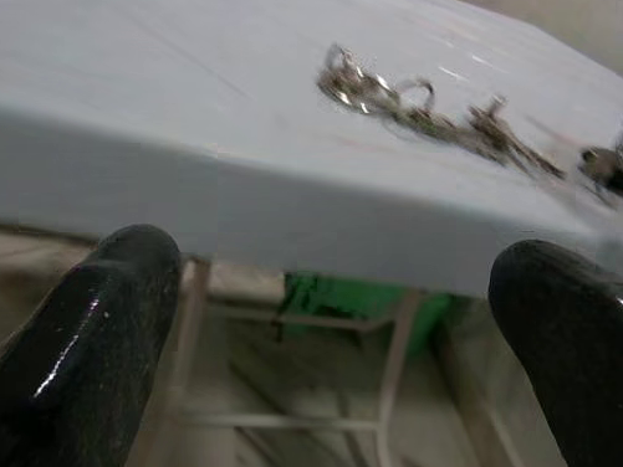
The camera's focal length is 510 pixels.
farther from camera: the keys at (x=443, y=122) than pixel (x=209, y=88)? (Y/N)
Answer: Y
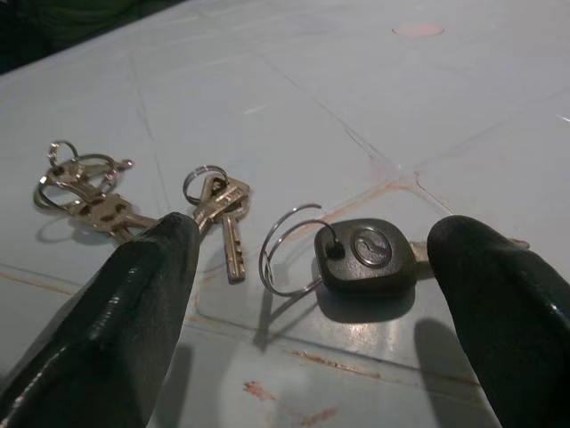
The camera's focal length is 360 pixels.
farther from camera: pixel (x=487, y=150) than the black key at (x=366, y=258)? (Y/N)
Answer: Y
